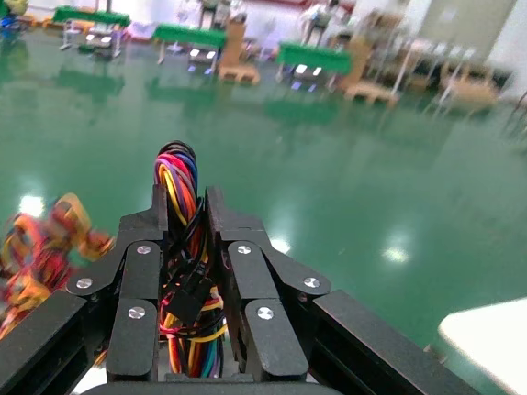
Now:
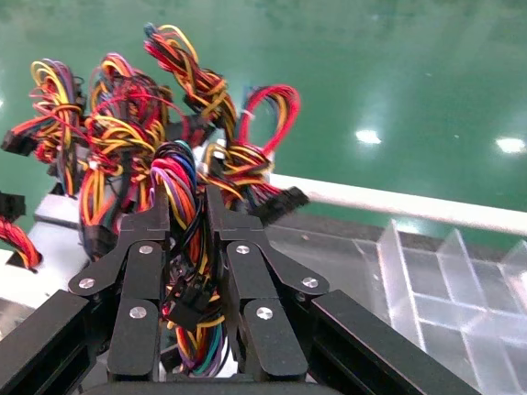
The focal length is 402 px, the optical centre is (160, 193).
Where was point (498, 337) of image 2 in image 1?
out of view
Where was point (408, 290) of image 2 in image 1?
out of view
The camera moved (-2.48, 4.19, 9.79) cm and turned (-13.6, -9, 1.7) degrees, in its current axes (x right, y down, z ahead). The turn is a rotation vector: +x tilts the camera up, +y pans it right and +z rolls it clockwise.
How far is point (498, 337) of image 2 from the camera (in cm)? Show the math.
Match in image 1: out of view, so can't triangulate
Depth ≈ 42.0 cm
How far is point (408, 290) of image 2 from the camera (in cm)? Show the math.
Match in image 1: out of view, so can't triangulate
Depth ≈ 42.3 cm
